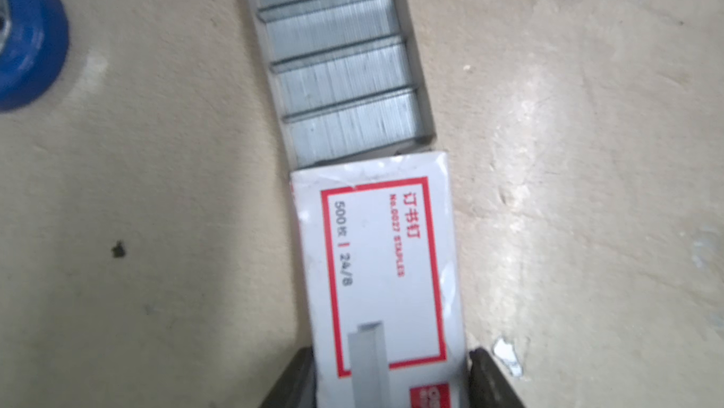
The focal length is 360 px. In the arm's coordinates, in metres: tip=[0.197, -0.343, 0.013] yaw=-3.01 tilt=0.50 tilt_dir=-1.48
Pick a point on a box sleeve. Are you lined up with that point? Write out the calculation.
Box sleeve: at (376, 254)
Where the gripper would land: (389, 370)
Gap right in the picture ≈ -0.003 m
Gap up in the picture ≈ 0.031 m
Picture right, in the arm's axes = (cos(yaw), sin(yaw)) = (cos(-3.01), sin(-3.01)) = (-0.991, -0.131)
Picture up, in the arm's axes = (-sin(yaw), cos(yaw)) = (0.131, -0.991)
Move = gap right × picture right + gap up × picture up = -0.003 × (-0.991, -0.131) + 0.031 × (0.131, -0.991) = (0.007, -0.030) m
Target = tip + move = (0.197, -0.343) + (0.007, -0.030) = (0.204, -0.373) m
Length of the move = √(0.007² + (-0.030)²) = 0.031 m
Lined up (within 0.02 m)? 0.031 ≥ 0.02, so no
